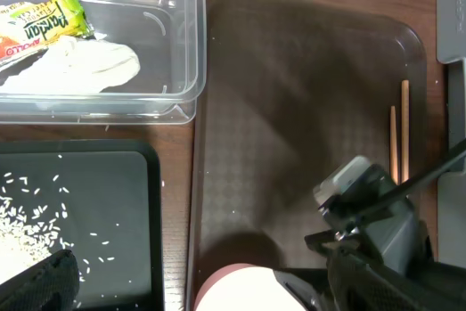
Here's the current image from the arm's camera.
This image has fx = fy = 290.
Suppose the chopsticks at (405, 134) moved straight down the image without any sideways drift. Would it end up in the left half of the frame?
no
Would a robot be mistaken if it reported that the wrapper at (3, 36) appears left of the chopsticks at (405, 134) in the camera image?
no
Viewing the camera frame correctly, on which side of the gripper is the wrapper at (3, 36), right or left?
left
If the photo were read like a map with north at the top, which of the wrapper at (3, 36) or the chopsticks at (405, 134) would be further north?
the wrapper
